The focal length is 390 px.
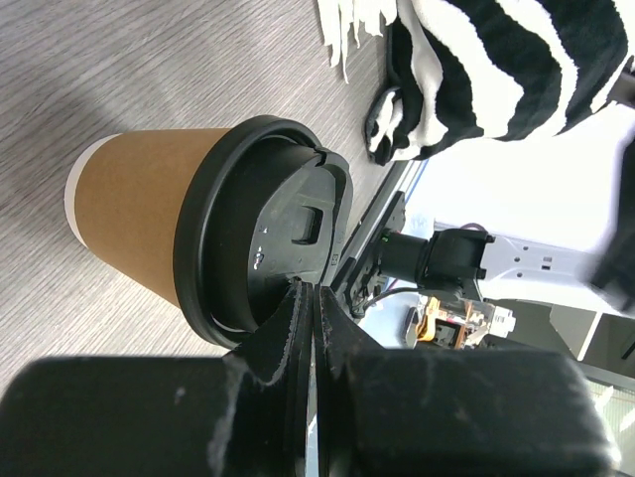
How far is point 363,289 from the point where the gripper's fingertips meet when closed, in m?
0.371

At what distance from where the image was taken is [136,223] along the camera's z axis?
0.133 metres

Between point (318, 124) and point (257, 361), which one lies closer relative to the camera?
point (257, 361)

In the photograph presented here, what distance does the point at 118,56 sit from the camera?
17.3 cm

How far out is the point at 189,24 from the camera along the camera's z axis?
20.1 centimetres

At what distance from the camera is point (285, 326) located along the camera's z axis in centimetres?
9.6

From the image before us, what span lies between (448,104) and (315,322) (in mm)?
412

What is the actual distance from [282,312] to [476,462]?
81 millimetres

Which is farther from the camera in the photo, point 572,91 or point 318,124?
point 572,91

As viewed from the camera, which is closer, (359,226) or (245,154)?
(245,154)

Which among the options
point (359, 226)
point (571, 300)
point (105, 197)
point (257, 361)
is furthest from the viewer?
point (359, 226)

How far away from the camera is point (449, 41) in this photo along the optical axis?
1.279 feet

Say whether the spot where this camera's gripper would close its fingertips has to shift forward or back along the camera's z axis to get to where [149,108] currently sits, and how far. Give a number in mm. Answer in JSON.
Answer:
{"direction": "forward", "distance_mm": 43}

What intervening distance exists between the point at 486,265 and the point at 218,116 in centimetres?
34.6

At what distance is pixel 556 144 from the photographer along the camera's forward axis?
65.5 centimetres

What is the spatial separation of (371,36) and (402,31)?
0.045m

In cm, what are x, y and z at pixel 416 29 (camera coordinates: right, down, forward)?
(10.2, -22.0, 40.3)

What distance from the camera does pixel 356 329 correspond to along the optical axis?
0.311ft

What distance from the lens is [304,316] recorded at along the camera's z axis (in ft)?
0.345

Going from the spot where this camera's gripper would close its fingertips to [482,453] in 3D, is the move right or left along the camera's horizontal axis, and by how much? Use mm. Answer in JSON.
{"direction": "right", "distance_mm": 16}

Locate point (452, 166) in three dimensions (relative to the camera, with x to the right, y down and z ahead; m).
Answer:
(0.268, -0.148, 0.774)

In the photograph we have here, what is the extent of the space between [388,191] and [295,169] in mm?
445

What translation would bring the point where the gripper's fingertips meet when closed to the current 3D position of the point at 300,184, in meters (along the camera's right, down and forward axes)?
(-0.003, -0.037, -0.021)

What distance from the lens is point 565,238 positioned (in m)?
0.748

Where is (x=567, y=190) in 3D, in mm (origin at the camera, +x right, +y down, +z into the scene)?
(447, -90, 693)

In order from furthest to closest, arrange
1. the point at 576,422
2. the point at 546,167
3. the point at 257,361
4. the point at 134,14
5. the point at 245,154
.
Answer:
the point at 546,167 > the point at 134,14 > the point at 245,154 > the point at 257,361 > the point at 576,422

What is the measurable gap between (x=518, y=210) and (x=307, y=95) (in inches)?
23.89
